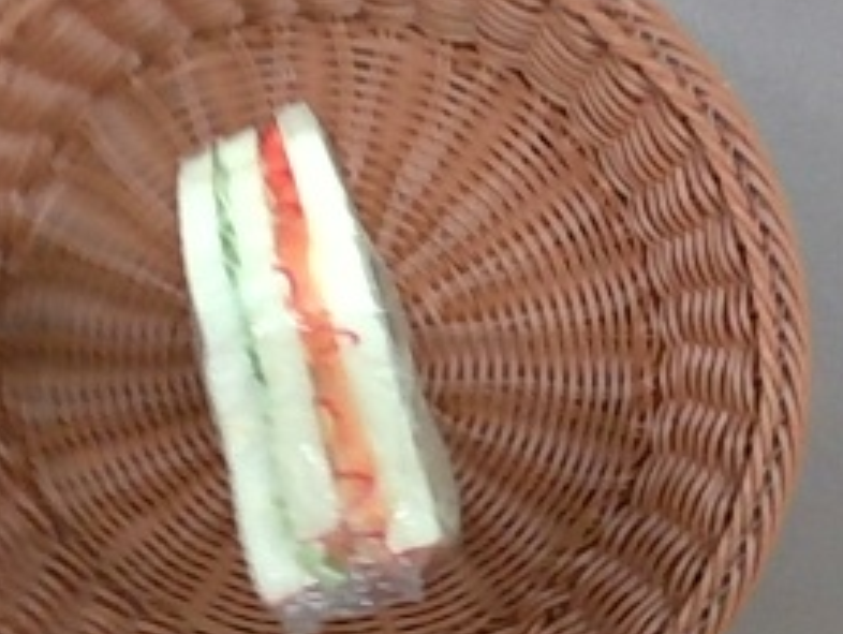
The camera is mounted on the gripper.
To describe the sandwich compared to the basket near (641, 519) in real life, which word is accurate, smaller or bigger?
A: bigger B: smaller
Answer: B
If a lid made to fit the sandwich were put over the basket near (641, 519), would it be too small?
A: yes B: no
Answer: A
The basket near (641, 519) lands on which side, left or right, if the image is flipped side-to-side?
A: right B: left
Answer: B
